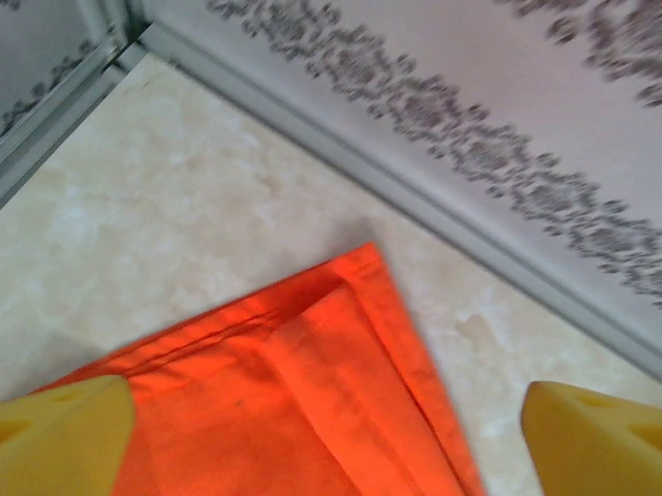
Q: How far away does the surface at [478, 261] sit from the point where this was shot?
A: around 36.5 centimeters
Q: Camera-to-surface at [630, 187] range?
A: around 26.4 centimeters
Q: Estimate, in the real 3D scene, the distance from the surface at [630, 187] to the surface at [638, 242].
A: around 6.1 centimeters
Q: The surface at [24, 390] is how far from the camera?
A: around 26.7 centimeters
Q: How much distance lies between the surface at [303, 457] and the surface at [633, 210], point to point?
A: around 28.8 centimeters
